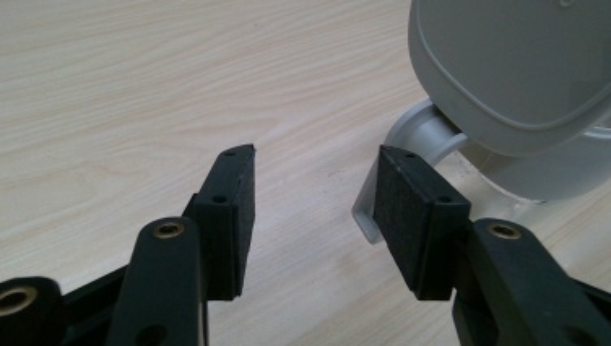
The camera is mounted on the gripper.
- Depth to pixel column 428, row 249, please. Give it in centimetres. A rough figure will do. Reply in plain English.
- 8 centimetres from the camera.
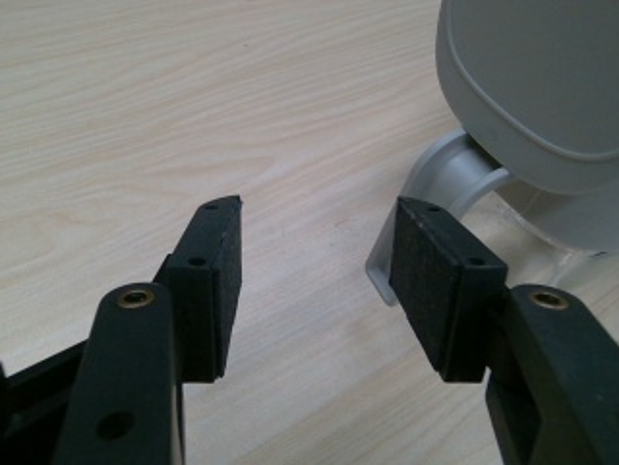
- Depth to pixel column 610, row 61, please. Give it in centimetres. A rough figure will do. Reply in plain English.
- 10 centimetres from the camera.
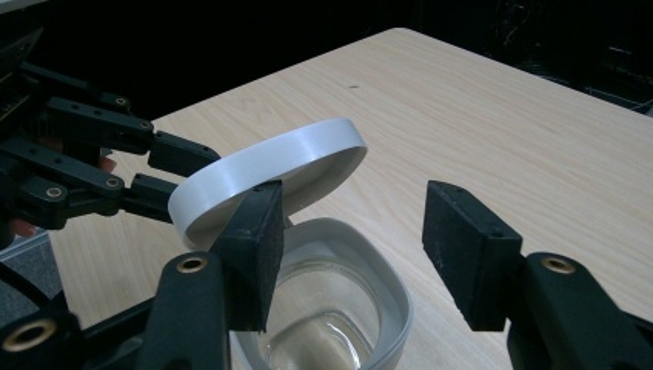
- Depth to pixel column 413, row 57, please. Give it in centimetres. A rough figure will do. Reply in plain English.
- 52 centimetres from the camera.
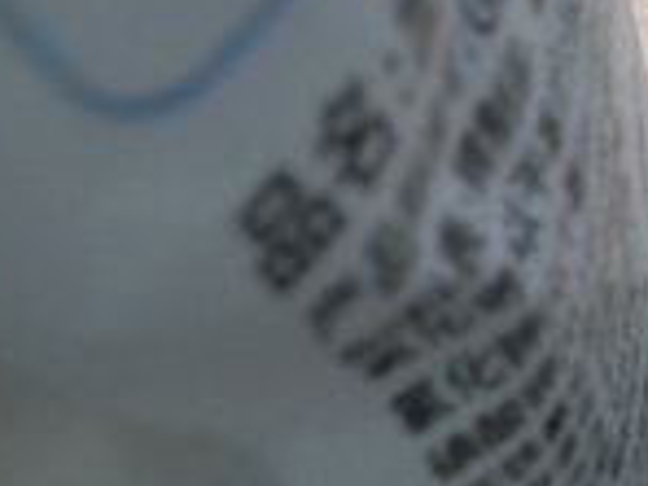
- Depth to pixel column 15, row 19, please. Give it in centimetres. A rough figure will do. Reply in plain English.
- 3 centimetres from the camera.
